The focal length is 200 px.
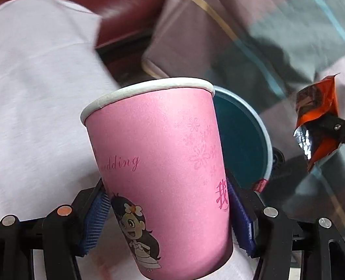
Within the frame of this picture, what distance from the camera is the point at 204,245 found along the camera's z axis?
78 millimetres

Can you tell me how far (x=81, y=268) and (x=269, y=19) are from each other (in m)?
0.465

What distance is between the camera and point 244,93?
1.377 ft

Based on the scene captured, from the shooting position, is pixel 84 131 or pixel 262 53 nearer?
pixel 84 131

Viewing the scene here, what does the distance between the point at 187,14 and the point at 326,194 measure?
49.0 centimetres

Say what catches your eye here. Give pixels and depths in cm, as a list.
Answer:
- bin [241, 145]: 43.4 cm
- lilac tablecloth [18, 81]: 21.4 cm
- pink paper cup [159, 168]: 7.2 cm
- orange bag [327, 98]: 13.6 cm

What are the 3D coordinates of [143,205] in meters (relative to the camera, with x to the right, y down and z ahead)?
(-0.011, 0.026, 0.075)

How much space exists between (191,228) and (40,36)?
1.178 feet

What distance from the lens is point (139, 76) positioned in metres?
0.884

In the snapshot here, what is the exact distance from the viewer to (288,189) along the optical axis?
1.323ft

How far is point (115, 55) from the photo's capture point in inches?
23.08

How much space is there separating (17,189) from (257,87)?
0.446m

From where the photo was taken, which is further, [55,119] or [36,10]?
[36,10]

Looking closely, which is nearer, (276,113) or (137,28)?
(276,113)

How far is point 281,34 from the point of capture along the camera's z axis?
0.295 meters

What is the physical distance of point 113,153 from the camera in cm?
7.6

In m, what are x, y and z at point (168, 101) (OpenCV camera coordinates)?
(-0.001, -0.014, 0.072)

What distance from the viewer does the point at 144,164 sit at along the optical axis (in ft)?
0.238
